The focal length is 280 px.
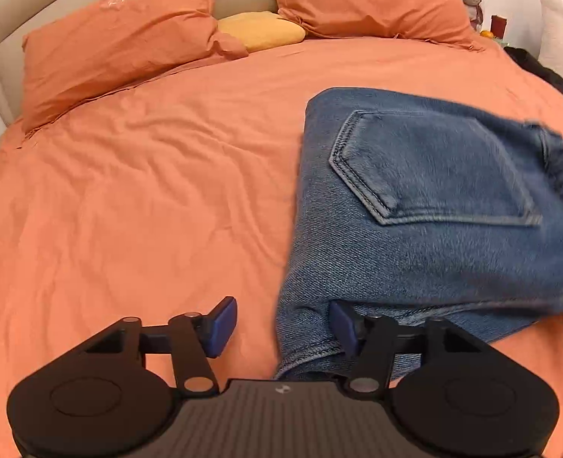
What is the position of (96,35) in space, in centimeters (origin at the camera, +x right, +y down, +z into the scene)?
(-45.0, -47.6, 43.6)

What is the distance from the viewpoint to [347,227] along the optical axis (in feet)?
0.488

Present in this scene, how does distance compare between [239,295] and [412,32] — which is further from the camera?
[412,32]

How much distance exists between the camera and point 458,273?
13.6cm

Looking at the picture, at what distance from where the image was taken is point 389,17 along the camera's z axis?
540 mm

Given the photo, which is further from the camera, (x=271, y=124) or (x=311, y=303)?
(x=271, y=124)

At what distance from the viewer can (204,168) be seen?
302 mm

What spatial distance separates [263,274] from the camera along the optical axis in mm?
215

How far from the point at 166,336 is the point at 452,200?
16.7cm

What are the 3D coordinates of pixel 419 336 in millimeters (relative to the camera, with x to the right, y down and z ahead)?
(47, 36, 80)

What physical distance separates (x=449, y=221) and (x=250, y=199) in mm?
178

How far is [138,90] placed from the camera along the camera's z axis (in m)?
0.500

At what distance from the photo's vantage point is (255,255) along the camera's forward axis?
226 millimetres

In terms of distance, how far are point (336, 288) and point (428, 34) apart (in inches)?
32.83

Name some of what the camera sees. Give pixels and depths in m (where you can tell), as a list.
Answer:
- yellow cushion (260, 29): 0.547 m
- blue denim pants (432, 193): 0.149 m
- orange bedsheet (148, 179): 0.304 m
- white plush toy (557, 23)

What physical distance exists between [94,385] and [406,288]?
0.143 metres

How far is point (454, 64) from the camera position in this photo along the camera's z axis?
1.537 feet

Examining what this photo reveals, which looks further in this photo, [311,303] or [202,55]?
[202,55]
